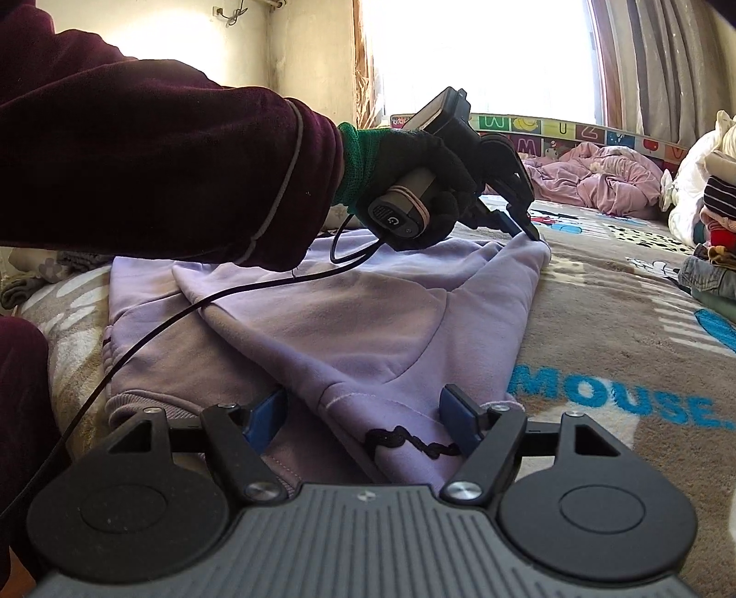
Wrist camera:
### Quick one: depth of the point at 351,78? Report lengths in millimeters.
1847 millimeters.

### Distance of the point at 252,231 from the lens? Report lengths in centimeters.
19.7 centimeters.

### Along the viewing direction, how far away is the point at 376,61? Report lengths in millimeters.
1769 millimeters.

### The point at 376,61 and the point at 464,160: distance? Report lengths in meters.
2.071 meters.

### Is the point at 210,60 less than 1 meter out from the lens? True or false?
False.

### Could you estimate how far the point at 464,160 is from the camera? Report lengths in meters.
0.284 meters.

